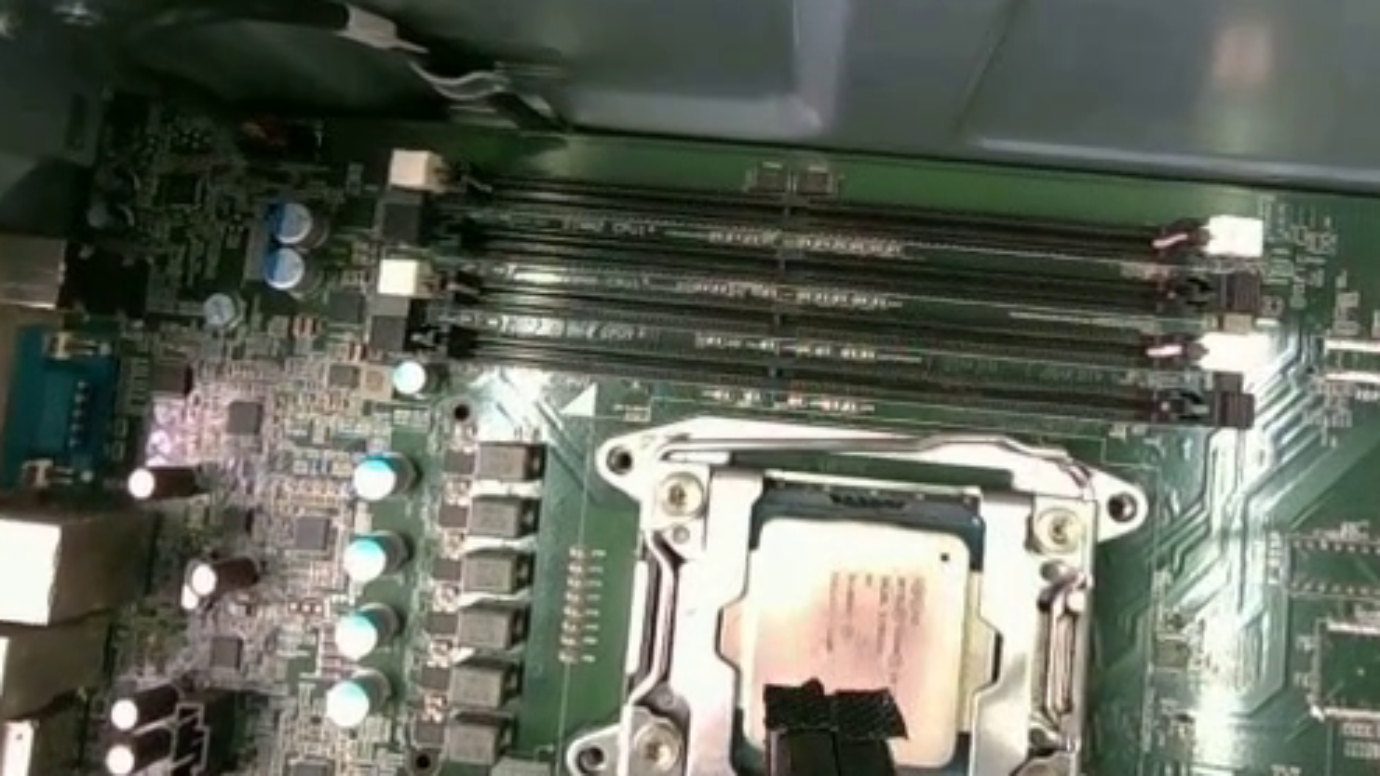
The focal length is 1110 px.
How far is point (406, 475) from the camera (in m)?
0.210
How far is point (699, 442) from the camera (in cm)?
20.6
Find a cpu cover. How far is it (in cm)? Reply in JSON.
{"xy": [663, 587], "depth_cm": 20.3}
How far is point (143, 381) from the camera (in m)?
0.217
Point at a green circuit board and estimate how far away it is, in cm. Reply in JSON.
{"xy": [1350, 570], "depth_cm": 20.3}
